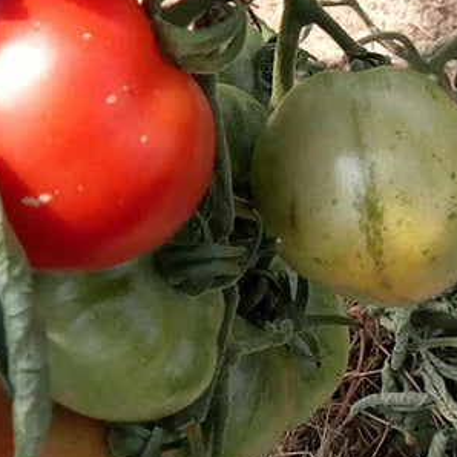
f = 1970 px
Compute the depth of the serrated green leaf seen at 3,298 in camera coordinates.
36.5 cm
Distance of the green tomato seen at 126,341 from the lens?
45.1 cm
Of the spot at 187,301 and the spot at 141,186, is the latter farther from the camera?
no
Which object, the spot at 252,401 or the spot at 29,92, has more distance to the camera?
the spot at 252,401
